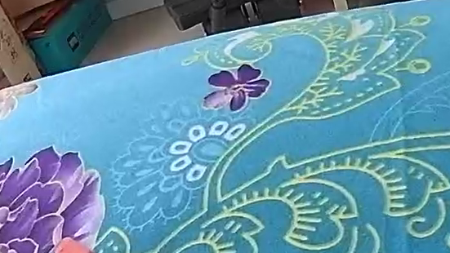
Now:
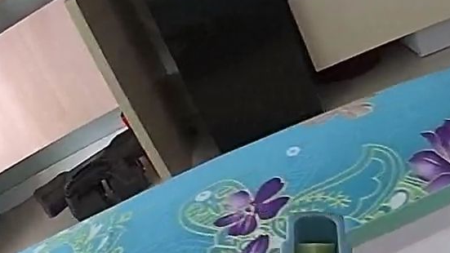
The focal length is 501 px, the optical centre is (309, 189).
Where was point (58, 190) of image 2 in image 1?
[198, 1]
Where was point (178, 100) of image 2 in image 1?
out of view
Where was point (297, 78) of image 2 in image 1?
out of view
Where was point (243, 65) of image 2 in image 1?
out of view
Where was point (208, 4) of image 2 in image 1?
out of view
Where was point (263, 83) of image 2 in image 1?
out of view
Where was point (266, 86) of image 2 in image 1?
out of view
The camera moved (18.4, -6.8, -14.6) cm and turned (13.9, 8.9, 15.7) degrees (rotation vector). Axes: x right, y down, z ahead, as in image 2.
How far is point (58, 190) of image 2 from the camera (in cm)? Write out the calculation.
In image 1: (198, 1)
Lens distortion: too large to triangulate
Depth by eye ≈ 133.9 cm
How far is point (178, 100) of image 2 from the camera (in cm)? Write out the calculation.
In image 1: out of view, so can't triangulate
Depth by eye ≈ 157.6 cm
